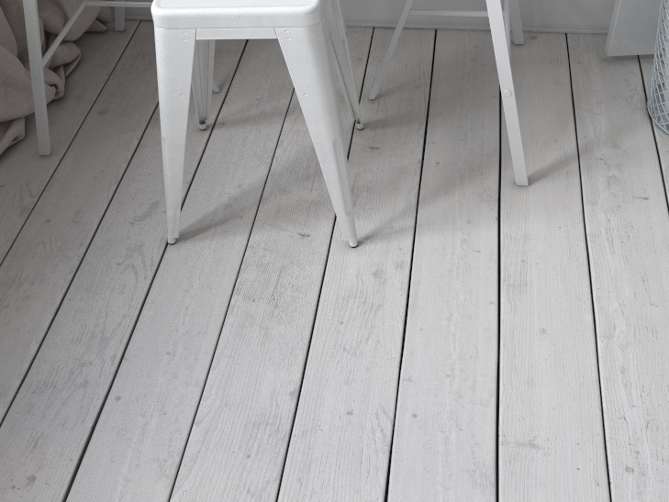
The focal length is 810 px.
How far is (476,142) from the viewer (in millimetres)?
1918

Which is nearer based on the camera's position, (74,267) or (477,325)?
(477,325)

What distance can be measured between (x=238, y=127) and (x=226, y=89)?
0.17 metres

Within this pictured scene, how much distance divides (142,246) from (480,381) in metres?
0.76

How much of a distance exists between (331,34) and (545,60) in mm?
668

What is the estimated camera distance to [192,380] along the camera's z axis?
1492 millimetres

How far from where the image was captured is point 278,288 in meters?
1.64

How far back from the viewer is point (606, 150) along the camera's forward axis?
1877 mm

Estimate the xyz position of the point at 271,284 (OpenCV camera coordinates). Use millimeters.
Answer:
(-128, 66, 1644)

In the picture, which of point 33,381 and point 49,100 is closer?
point 33,381

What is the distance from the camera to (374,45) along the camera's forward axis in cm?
222

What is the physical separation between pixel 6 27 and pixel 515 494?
1.54 meters

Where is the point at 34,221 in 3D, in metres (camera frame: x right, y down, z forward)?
(-0.67, -0.07, 1.80)

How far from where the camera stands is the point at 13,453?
55.1 inches

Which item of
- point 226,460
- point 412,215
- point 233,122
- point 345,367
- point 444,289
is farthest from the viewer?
point 233,122

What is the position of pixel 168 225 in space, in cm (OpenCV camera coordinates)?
(-35, -5, 170)

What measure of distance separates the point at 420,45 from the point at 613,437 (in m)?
1.21

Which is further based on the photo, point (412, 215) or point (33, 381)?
point (412, 215)

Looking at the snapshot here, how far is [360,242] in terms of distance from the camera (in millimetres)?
1713

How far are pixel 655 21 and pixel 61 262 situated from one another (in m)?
1.52

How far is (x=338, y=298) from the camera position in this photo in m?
1.61

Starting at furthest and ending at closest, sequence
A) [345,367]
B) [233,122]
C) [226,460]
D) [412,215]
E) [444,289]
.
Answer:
[233,122]
[412,215]
[444,289]
[345,367]
[226,460]

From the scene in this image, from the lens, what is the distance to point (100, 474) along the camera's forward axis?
1371mm
